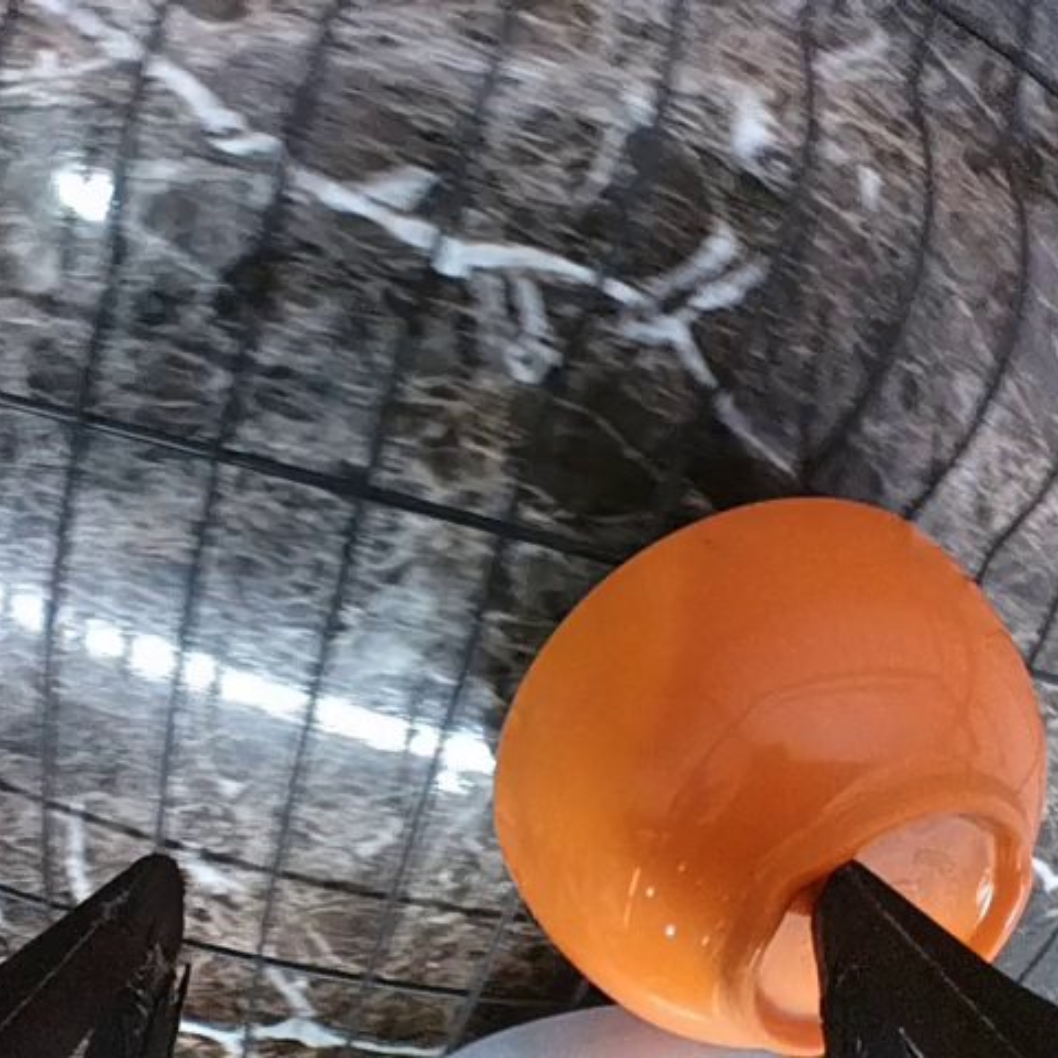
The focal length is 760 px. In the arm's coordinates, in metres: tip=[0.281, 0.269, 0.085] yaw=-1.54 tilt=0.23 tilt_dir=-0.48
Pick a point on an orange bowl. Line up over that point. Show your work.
Orange bowl: at (790, 695)
Where the gripper would land: (463, 689)
Error right in the image ≈ 0.044 m
Error up in the image ≈ 0.026 m
Image right, in the arm's axes = (cos(yaw), sin(yaw)) = (cos(-1.54), sin(-1.54)) = (0.031, -1.000)
Image up, in the arm's axes = (-sin(yaw), cos(yaw)) = (1.000, 0.031)
Move = error right × image right + error up × image up = 0.044 × (0.031, -1.000) + 0.026 × (1.000, 0.031) = (0.027, -0.043) m
Goal = tip + move = (0.281, 0.269) + (0.027, -0.043) = (0.308, 0.226) m
Length of the move = √(0.027² + (-0.043)²) = 0.051 m
Lined up already (within 0.02 m)? 0.051 ≥ 0.02, so no
